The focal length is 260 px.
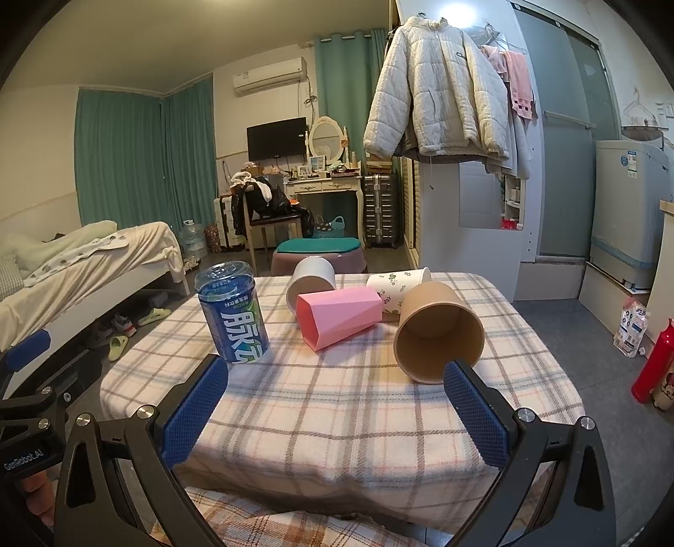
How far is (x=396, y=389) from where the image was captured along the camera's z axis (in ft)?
0.76

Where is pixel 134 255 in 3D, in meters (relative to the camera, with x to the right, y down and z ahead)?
(-1.232, -0.164, 1.223)

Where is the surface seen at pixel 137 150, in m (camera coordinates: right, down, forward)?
(-2.678, -1.786, 2.378)

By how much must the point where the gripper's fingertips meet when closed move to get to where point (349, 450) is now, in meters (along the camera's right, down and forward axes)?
(0.008, 0.094, 0.043)

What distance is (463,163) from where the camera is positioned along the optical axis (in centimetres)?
108.9

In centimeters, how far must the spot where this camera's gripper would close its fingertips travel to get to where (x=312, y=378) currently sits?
14.7

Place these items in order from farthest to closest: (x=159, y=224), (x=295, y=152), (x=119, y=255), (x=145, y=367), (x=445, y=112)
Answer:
1. (x=295, y=152)
2. (x=159, y=224)
3. (x=119, y=255)
4. (x=445, y=112)
5. (x=145, y=367)

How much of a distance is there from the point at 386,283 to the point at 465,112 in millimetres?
960

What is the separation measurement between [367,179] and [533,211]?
4.939ft

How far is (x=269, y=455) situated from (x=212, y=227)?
316.7 cm

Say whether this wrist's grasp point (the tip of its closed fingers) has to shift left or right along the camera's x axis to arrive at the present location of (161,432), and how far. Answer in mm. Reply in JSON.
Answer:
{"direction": "left", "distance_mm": 53}

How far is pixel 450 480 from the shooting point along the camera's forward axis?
0.14 m

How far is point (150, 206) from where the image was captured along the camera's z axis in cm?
280.5

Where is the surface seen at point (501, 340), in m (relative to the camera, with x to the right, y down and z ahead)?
(0.205, 0.072, 0.272)

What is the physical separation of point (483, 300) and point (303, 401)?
1.024 feet

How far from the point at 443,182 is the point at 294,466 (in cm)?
125.7

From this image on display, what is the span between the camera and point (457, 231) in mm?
1191

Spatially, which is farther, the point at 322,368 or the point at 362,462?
the point at 322,368

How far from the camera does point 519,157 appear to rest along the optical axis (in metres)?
0.93

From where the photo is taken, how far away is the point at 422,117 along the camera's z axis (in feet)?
2.73

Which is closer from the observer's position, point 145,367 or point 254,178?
point 145,367

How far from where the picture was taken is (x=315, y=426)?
19.8 cm

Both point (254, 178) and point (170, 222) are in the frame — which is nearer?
point (254, 178)

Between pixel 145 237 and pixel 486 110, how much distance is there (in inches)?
76.93

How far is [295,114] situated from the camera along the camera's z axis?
8.025 ft

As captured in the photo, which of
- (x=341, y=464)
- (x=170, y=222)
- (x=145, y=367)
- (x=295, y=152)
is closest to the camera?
(x=341, y=464)

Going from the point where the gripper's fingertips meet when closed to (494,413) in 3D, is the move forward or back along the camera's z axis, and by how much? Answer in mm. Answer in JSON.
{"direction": "back", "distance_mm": 66}
